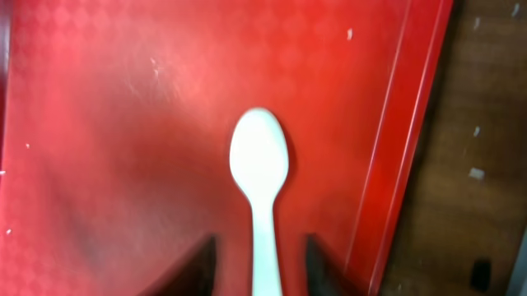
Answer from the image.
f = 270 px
Prompt: to point at the spoon at 258,159 how must the gripper move in left right and up down
(Unit: cm) Return JSON. Count left and up as positive.
Response: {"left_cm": 0.1, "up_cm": 0.2}

Prompt: Would the gripper still be short of the spoon at 258,159 after advancing 14 cm in the direction it points? Return JSON.
Response: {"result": false}

